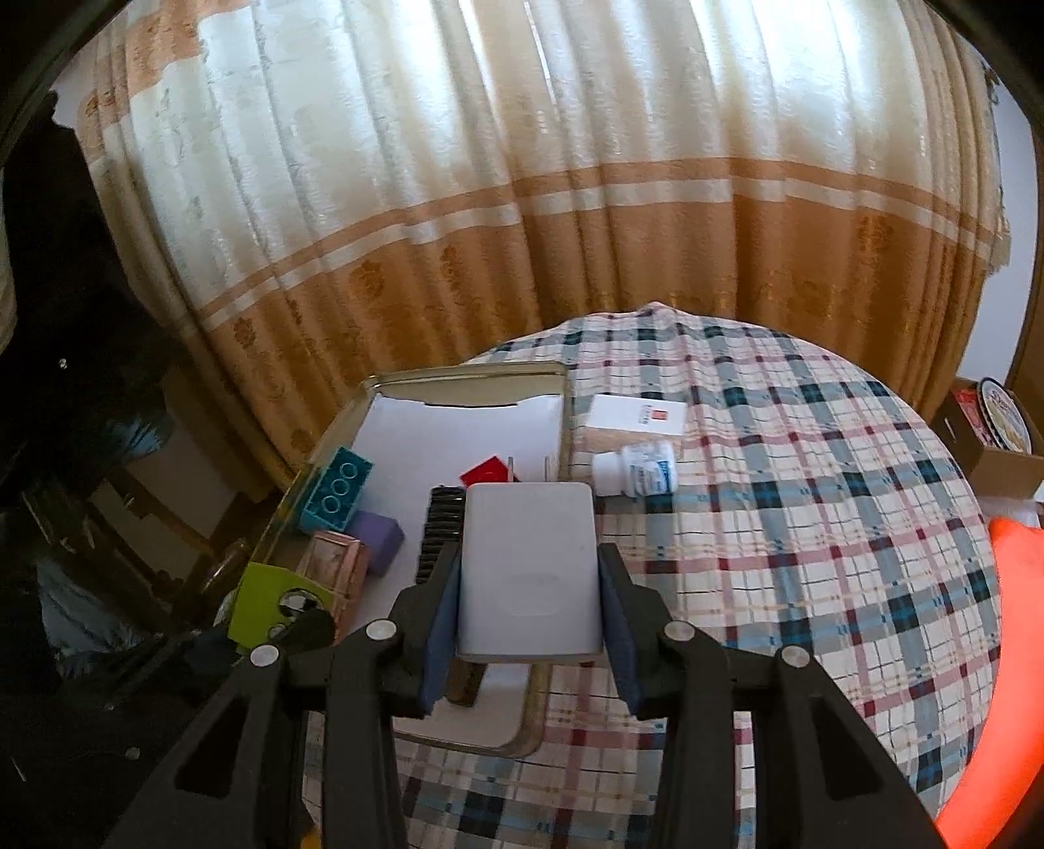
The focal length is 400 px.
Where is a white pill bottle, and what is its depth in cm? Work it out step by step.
Location: (643, 469)
Edge pixels: (593, 475), (676, 465)
Span in the image = sqrt((676 - 593)^2 + (475 - 465)^2) = 84 px
Real span: about 5.6 cm
Distance = focal length * real span / span in the image = 400 * 5.6 / 84 = 26.7 cm
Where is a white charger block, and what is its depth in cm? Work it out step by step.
Location: (530, 603)
Edge pixels: (461, 572), (597, 572)
Span in the image = 597 - 461 = 136 px
Real span: about 3.8 cm
Distance = focal length * real span / span in the image = 400 * 3.8 / 136 = 11.2 cm
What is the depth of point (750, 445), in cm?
28.0
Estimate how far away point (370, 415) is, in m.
0.37
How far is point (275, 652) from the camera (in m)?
0.06
